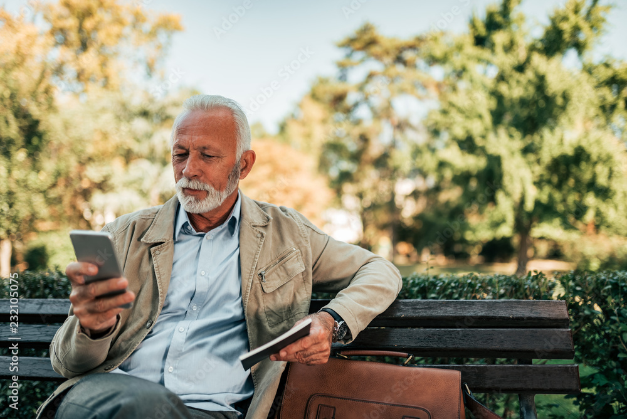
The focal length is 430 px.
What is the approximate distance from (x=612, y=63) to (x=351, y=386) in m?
17.5

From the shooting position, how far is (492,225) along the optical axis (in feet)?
58.0

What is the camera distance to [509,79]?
16.7 m

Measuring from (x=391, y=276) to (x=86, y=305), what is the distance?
142 centimetres

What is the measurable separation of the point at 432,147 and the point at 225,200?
2123cm

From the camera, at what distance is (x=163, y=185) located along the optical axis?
61.5ft

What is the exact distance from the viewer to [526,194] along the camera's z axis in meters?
15.8

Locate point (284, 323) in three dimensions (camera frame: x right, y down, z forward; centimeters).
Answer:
(-15, 57, 218)

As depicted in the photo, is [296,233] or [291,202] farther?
[291,202]

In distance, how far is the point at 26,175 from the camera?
14.8 m

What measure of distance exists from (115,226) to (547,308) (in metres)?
2.27

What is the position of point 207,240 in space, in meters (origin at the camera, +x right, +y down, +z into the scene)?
(-0.57, 0.17, 2.30)

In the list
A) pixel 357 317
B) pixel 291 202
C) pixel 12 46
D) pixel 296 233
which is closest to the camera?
pixel 357 317

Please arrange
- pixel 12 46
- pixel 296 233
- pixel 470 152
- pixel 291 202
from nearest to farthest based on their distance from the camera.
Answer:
1. pixel 296 233
2. pixel 12 46
3. pixel 470 152
4. pixel 291 202

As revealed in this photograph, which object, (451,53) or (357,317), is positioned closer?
(357,317)

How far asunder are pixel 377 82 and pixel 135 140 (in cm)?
1477

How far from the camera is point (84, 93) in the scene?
18.3 meters

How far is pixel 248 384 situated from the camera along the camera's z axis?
2.10 metres

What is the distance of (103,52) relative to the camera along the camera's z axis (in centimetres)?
1938

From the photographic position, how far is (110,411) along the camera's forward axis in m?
1.50

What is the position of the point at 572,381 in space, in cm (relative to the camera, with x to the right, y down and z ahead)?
(127, 84, 212)

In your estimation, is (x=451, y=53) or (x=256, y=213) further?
(x=451, y=53)

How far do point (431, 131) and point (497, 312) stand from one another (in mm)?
20871
